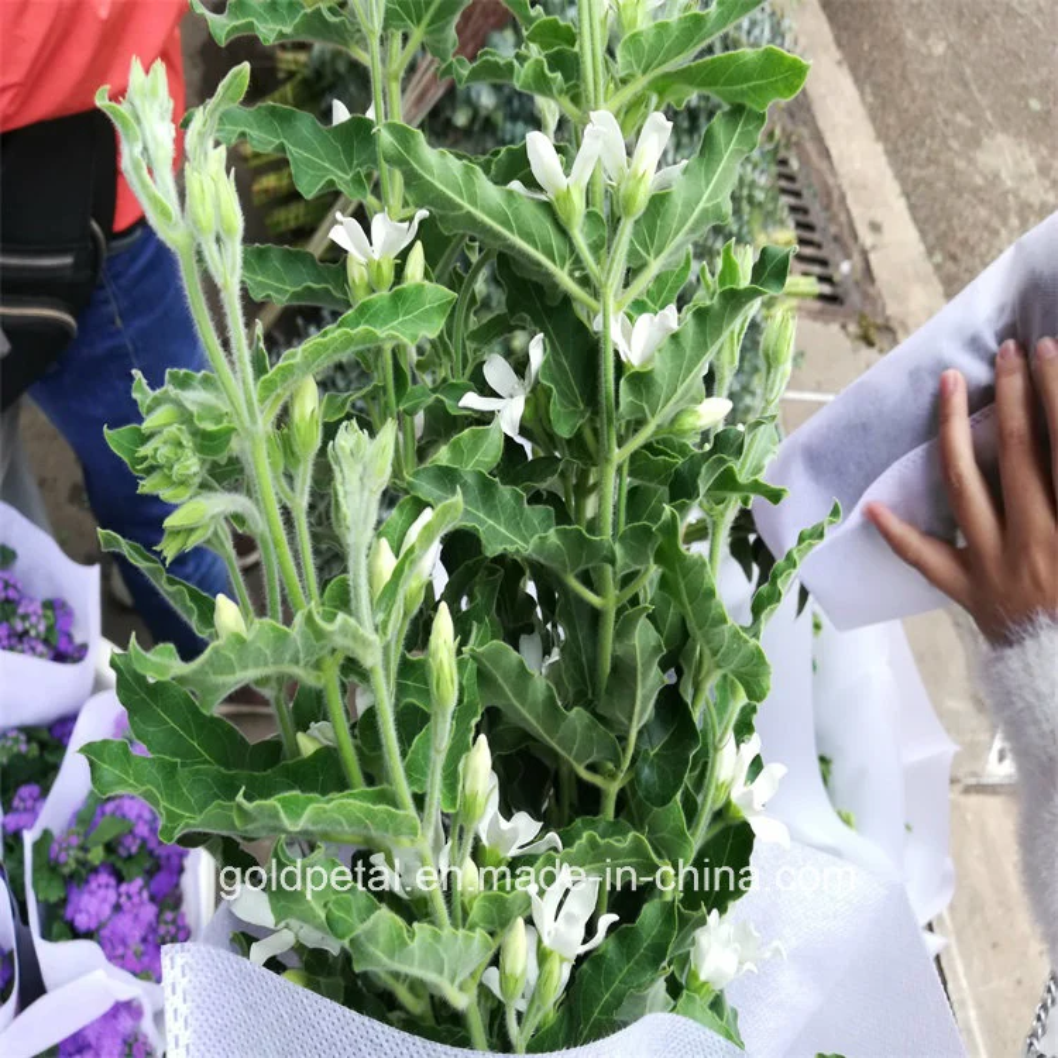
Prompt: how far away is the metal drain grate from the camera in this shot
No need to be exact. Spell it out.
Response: two hundred three centimetres

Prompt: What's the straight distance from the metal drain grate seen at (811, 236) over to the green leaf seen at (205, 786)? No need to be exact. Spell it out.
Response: one hundred fifty-seven centimetres

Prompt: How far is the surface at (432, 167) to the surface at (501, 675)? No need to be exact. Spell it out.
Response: nineteen centimetres

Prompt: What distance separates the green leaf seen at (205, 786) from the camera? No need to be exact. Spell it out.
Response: sixty centimetres

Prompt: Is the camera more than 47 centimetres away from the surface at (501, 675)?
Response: yes

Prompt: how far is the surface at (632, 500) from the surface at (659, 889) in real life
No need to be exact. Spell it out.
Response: sixteen centimetres

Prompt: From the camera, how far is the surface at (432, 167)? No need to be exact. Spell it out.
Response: sixty-one centimetres

